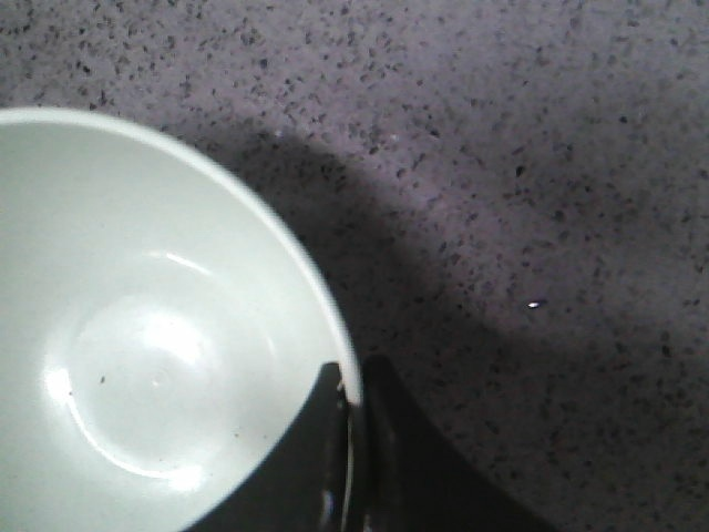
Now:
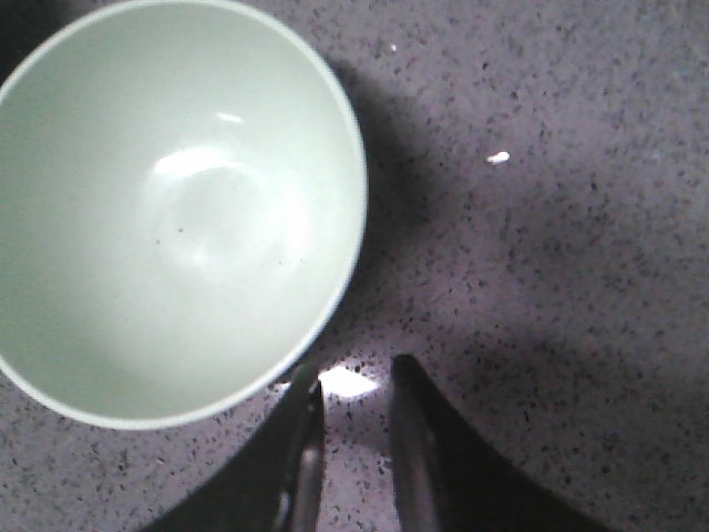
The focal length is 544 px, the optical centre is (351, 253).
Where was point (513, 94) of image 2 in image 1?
[558, 214]
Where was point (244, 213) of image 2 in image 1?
[197, 372]
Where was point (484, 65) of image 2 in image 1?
[519, 171]
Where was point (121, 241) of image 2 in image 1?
[34, 413]
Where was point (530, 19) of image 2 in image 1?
[584, 106]
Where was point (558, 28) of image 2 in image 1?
[624, 121]
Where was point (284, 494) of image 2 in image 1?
on the gripper
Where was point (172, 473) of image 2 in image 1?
out of view
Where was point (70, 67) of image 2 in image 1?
out of view
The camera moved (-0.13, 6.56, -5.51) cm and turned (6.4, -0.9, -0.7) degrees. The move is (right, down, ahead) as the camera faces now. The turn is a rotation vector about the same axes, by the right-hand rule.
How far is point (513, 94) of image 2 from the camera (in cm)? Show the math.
Match in image 1: (558, 214)
Lens distortion: small
With the camera's turn undone = (558, 214) rotated by (-6.4, 0.9, 0.7) degrees = (568, 277)
Shift in y = 277 - 94 = 183 px
Pixels from centre = 277 - 253 = 24 px
Depth = (focal length × move down - pixels from centre × move ahead) / shift = (544 × 6.56 - 24 × (-5.51)) / 183 = (3568.64 - (-132.24)) / 183 = 3700.88 / 183 = 20.2 cm
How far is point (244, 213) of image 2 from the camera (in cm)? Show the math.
Match in image 1: (197, 372)
Lens distortion: small
With the camera's turn undone = (197, 372) rotated by (-6.4, 0.9, 0.7) degrees = (200, 435)
Shift in y = 435 - 213 = 222 px
Pixels from centre = 435 - 253 = 182 px
Depth = (focal length × move down - pixels from centre × move ahead) / shift = (544 × 6.56 - 182 × (-5.51)) / 222 = (3568.64 - (-1002.82)) / 222 = 4571.46 / 222 = 20.6 cm
